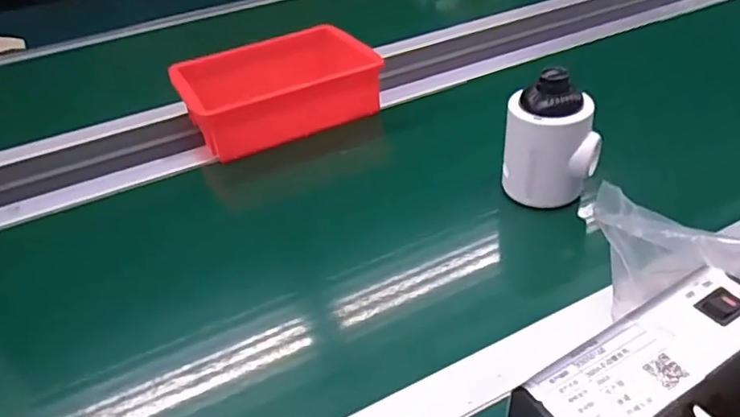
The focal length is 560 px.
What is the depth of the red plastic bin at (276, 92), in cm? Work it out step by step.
Edge pixels: (189, 117), (381, 57)
True size ~ 27.3 cm
Size in pixels = sqrt((381 - 189)**2 + (117 - 57)**2) = 201 px
Depth = focal length * true size / size in pixels = 560 * 27.3 / 201 = 76.1 cm
